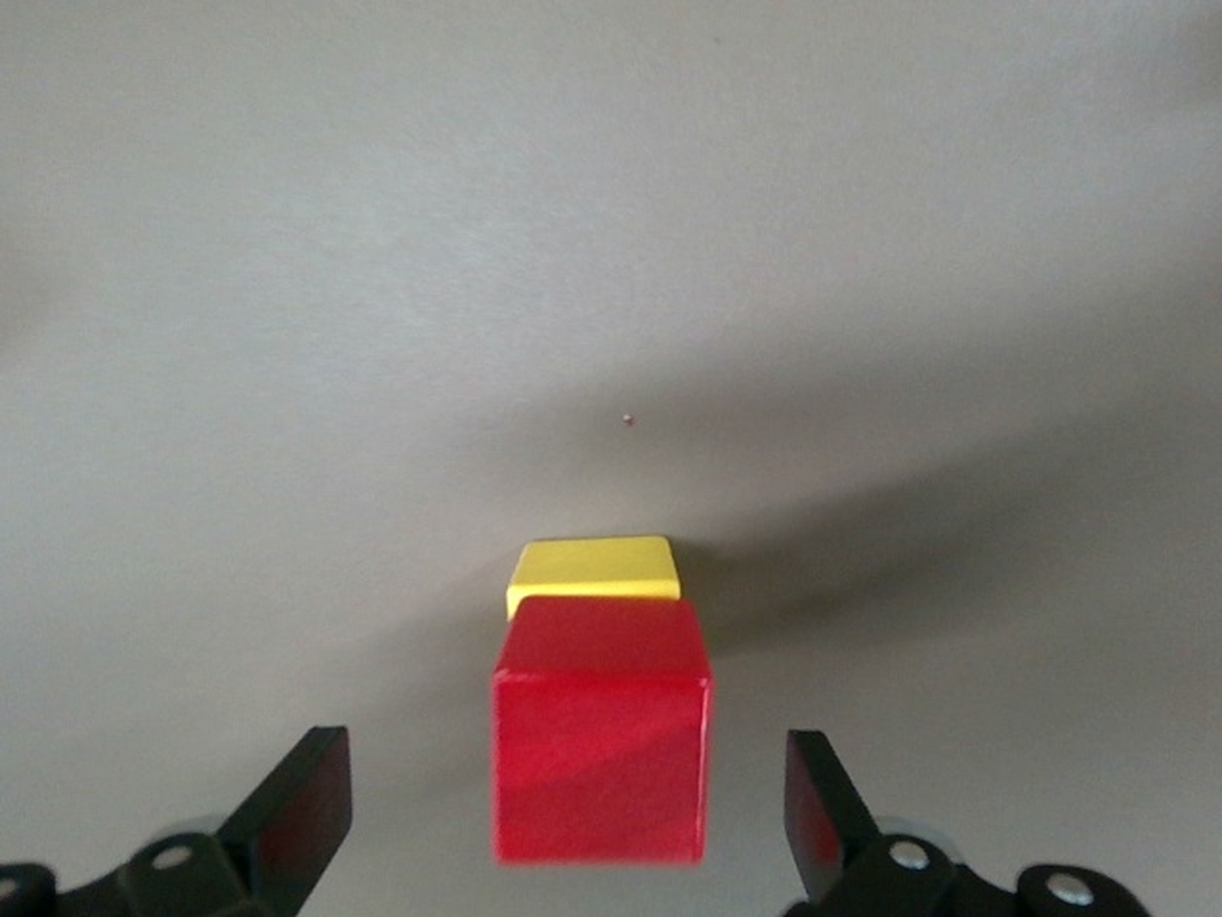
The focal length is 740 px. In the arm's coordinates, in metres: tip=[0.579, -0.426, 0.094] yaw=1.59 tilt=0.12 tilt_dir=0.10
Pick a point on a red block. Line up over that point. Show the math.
Red block: pixel (604, 736)
Spot straight below the gripper: (570, 742)
Offset right in the picture ≈ 0.007 m
Offset up in the picture ≈ 0.001 m
Picture right, in the arm's axes = (cos(yaw), sin(yaw)) = (cos(1.59), sin(1.59)) = (-0.019, 1.000)
Picture up, in the arm's axes = (-sin(yaw), cos(yaw)) = (-1.000, -0.019)
Move = offset right × picture right + offset up × picture up = 0.007 × (-0.019, 1.000) + 0.001 × (-1.000, -0.019) = (-0.001, 0.007) m
Goal = tip + move = (0.579, -0.426) + (-0.001, 0.007) = (0.578, -0.419) m
Length of the move = √((-0.001)² + 0.007²) = 0.007 m
Lined up before moving (within 0.02 m)? 0.007 < 0.02, so yes
